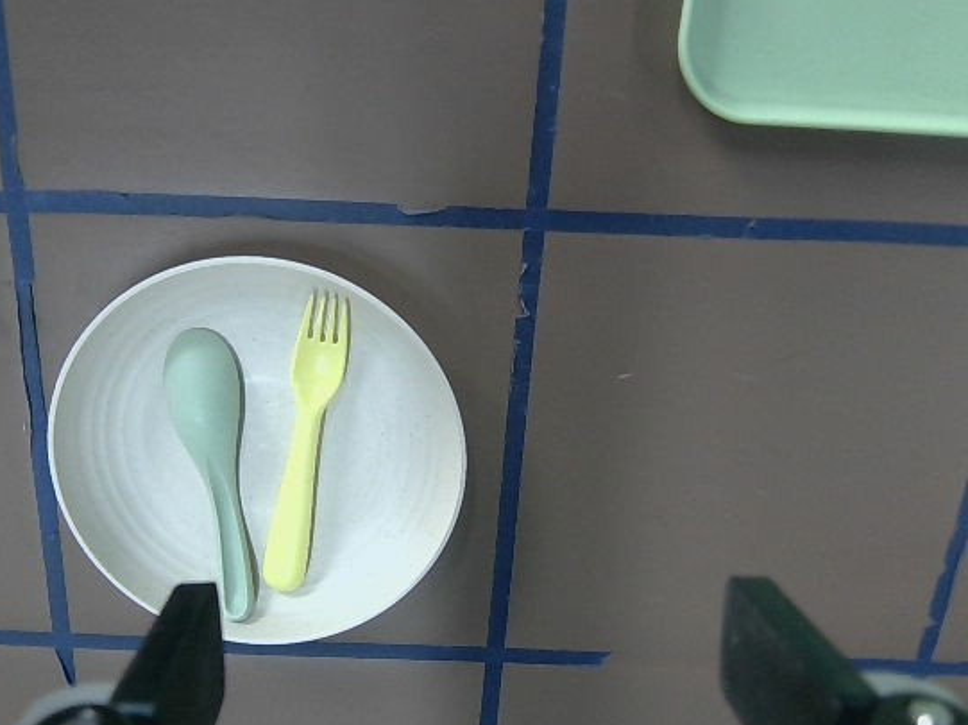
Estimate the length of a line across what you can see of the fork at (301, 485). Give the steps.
True size: about 15.3 cm
Endpoints: (286, 589), (329, 295)
Size in pixels = sqrt((329 - 286)^2 + (589 - 295)^2) = 297 px
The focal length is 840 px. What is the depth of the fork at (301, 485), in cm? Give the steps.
Depth = focal length * true size / size in pixels = 840 * 15.3 / 297 = 43.3 cm
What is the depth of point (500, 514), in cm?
43.6
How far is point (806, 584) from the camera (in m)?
0.45
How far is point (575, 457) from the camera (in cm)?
42.4
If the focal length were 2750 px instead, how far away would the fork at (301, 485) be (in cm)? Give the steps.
Depth = focal length * true size / size in pixels = 2750 * 15.3 / 297 = 141.7 cm
